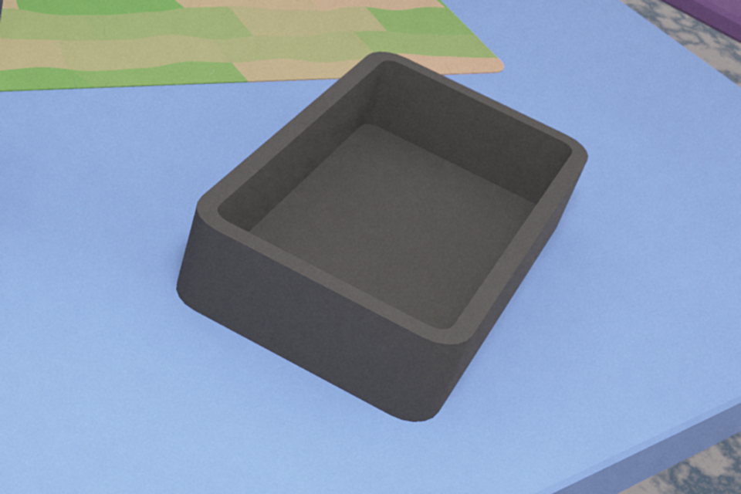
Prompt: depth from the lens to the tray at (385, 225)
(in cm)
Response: 57.2 cm

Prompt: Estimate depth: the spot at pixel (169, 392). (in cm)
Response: 46.0 cm

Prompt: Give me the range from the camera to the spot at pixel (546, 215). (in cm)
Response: 54.6 cm

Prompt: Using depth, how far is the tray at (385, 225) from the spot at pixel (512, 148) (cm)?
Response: 7.9 cm

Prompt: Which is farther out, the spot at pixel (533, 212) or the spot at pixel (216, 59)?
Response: the spot at pixel (216, 59)

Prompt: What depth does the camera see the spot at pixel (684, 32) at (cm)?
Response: 282.9 cm

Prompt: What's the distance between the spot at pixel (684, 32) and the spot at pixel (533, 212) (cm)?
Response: 240.2 cm

